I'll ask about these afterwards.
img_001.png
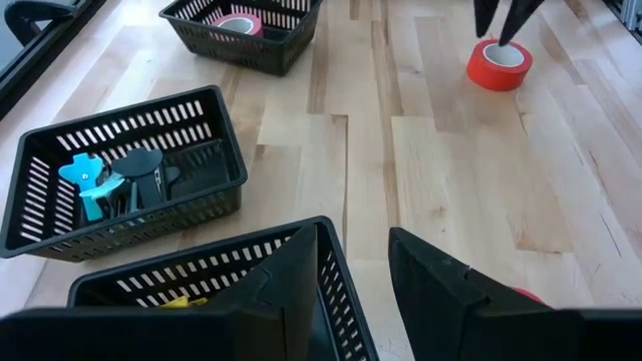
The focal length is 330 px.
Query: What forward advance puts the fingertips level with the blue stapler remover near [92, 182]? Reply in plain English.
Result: The blue stapler remover near [92, 182]: 13.7 centimeters.
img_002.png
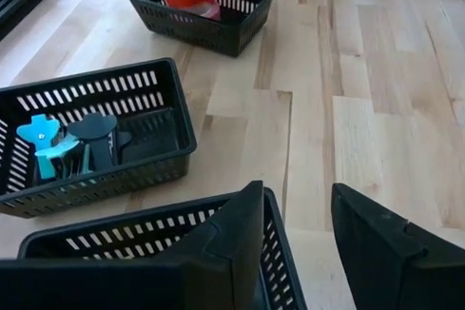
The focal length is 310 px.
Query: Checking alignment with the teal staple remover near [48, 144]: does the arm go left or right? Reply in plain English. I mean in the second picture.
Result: My answer: left.
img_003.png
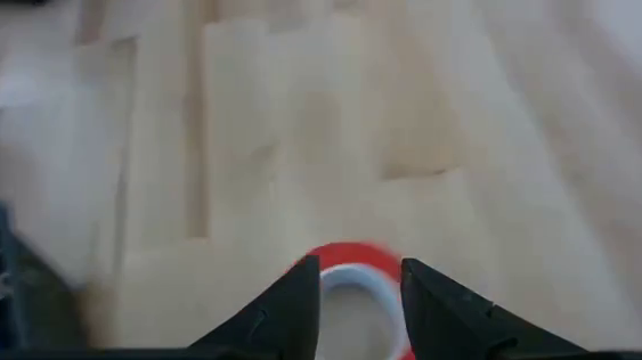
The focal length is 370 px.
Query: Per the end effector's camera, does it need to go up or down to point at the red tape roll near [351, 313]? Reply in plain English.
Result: I'd say down.
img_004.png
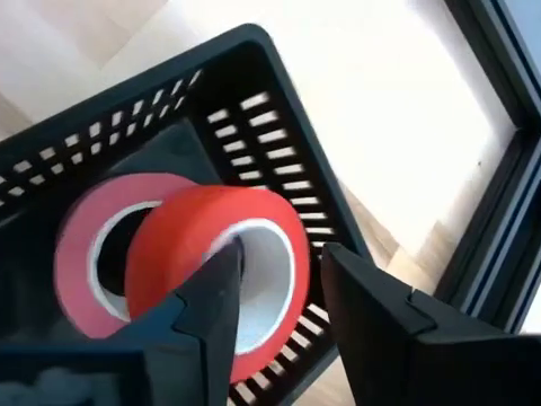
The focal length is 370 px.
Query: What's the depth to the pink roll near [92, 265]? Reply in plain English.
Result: 11.6 centimeters from the camera.
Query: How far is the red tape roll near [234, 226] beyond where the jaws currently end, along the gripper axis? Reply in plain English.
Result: The red tape roll near [234, 226]: 0.5 centimeters.
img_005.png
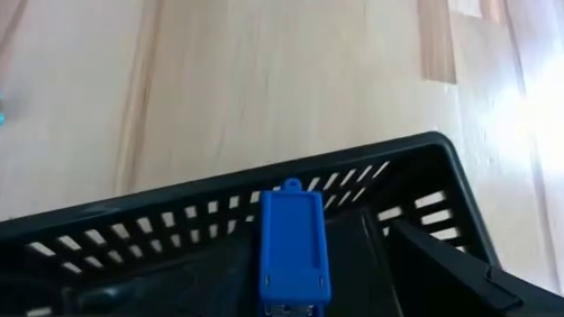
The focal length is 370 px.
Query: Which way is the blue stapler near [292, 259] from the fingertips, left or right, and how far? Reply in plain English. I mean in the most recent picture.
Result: Roughly 1.2 centimeters left.
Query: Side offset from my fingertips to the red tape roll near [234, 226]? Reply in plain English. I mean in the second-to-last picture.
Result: Best guess: 1.6 centimeters left.
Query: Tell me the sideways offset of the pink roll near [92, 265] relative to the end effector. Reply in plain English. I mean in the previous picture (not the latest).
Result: 6.2 centimeters left, roughly.
